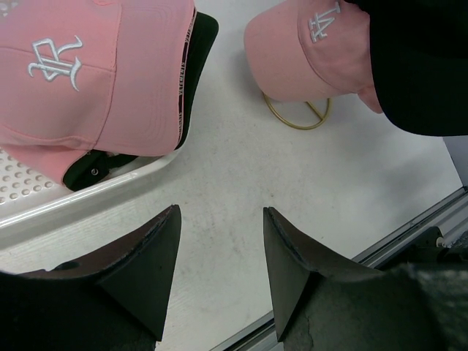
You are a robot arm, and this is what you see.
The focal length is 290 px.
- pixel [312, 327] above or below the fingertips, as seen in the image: below
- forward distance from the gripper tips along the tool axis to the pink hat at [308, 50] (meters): 0.26
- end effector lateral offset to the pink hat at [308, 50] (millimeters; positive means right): 93
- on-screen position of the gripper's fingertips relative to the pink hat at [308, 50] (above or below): below
